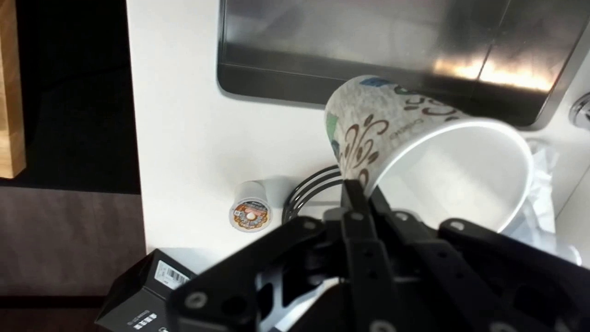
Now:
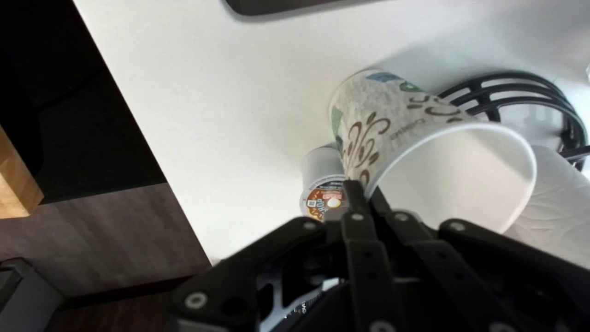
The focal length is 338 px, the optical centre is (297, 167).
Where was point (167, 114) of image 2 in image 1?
[159, 133]
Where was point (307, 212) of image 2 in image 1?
[232, 219]
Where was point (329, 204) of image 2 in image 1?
[248, 216]
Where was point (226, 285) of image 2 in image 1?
on the gripper
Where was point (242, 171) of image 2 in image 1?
[195, 184]
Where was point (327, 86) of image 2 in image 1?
[265, 144]
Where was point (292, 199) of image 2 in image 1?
[223, 213]
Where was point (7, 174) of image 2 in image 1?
[12, 143]
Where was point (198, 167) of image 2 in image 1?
[166, 173]
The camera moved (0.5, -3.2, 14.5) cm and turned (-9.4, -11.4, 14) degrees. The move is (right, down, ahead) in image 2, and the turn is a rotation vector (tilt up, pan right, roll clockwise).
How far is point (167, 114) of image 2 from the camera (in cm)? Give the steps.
Same point in image 1: (159, 133)
Lens distortion: small
With the camera's turn undone = (159, 133) rotated by (9.4, 11.4, -14) degrees = (219, 105)
Shift in x = 219 − 167 = 52 px
Pixels from centre = 219 − 297 = -78 px
Depth = (focal length × move right − pixels from centre × move ahead) / shift = (338 × 0.5 − (-78) × 14.5) / 52 = (169 − (-1131)) / 52 = 1300 / 52 = 25.0 cm
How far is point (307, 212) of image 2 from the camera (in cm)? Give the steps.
Same point in image 1: (232, 219)
Lens distortion: small
With the camera's turn undone = (232, 219) rotated by (9.4, 11.4, -14) degrees = (307, 169)
Shift in y = 169 − 212 = -43 px
Pixels from centre = 169 − 167 = 2 px
Depth = (focal length × move down − pixels from centre × move ahead) / shift = (338 × (-3.2) − 2 × 14.5) / (-43) = (-1081.6 − 29) / (-43) = -1110.6 / (-43) = 25.8 cm
